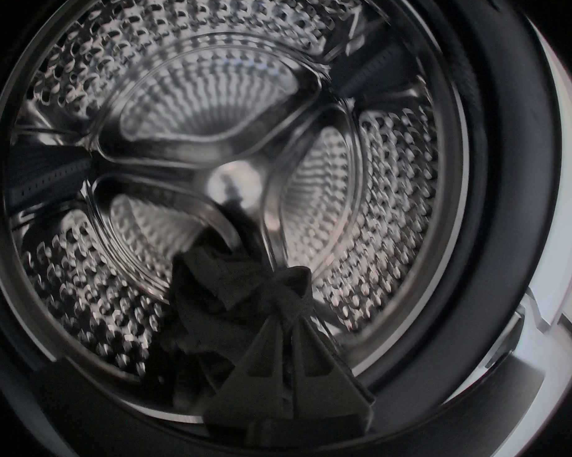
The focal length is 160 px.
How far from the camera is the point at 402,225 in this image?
8.85 inches

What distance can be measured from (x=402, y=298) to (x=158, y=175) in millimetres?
330

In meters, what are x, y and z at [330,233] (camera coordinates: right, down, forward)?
(0.098, 0.011, 0.349)

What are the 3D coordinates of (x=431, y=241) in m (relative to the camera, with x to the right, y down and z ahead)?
(0.150, 0.013, 0.131)

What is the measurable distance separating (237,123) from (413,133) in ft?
0.808

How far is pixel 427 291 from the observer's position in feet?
0.364

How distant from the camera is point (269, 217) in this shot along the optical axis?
9.51 inches

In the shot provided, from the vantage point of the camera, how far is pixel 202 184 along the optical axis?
0.193 metres

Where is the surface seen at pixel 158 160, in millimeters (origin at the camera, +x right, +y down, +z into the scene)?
(-170, -92, 171)

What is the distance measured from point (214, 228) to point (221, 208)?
3.5cm

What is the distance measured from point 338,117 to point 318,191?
145mm

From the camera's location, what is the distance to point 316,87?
220 millimetres

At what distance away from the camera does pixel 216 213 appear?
213mm

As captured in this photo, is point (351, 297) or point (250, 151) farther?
point (351, 297)

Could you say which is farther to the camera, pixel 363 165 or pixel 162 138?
pixel 363 165

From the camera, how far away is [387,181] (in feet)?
0.813

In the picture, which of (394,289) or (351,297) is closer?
(394,289)

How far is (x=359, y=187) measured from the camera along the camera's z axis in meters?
0.310

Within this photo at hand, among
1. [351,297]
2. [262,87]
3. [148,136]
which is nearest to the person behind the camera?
[148,136]

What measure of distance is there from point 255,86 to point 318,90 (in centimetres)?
10.6

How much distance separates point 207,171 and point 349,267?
0.960 feet

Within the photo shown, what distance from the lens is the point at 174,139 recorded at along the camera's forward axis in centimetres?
17.0

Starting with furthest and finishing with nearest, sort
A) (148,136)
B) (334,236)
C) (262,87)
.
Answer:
(334,236) > (262,87) > (148,136)
